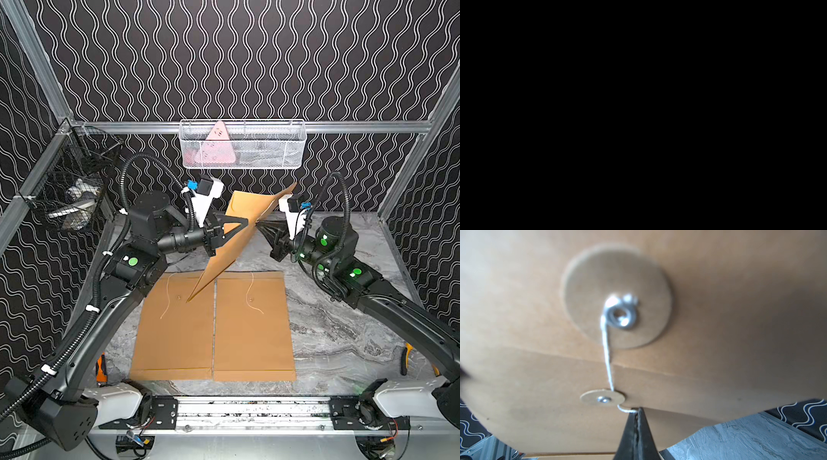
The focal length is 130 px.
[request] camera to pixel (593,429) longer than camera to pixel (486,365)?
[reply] yes
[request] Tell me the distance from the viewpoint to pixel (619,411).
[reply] 100 mm
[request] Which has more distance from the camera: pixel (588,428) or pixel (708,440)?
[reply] pixel (708,440)
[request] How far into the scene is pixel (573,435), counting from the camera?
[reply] 139 mm
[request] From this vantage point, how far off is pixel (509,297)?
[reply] 43 mm
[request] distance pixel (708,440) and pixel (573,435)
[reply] 421 mm
